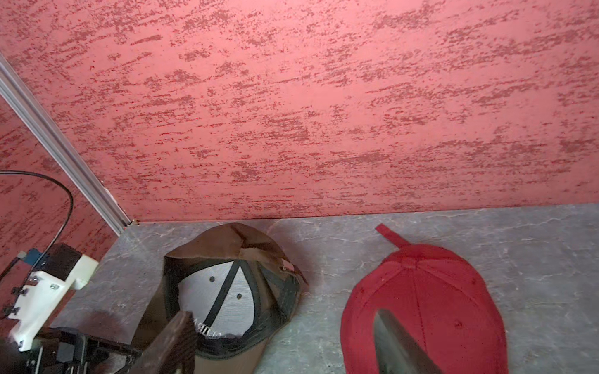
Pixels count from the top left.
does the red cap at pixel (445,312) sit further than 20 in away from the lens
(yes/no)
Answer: no
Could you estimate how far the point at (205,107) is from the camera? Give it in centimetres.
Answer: 48.3
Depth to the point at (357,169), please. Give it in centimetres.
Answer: 50.5
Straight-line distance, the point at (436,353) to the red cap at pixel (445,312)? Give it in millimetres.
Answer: 37
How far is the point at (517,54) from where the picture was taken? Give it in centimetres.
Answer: 35.2
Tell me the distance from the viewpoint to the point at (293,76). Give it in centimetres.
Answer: 41.8
